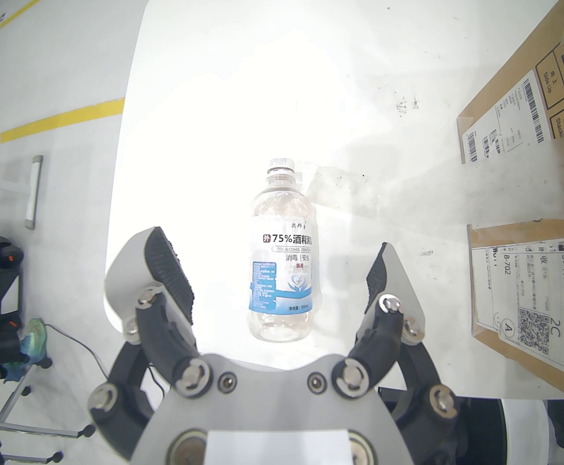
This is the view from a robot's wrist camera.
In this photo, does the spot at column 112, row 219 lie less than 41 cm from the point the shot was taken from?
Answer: Yes.
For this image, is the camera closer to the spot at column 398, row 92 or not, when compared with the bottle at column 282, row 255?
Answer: No.
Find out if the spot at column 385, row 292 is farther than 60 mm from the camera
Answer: Yes.
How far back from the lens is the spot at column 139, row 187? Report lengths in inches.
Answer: Around 12.1 in.
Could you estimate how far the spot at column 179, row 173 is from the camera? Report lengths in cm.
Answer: About 29.3 cm from the camera.
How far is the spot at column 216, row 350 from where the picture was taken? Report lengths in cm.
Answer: 26.8 cm, roughly.
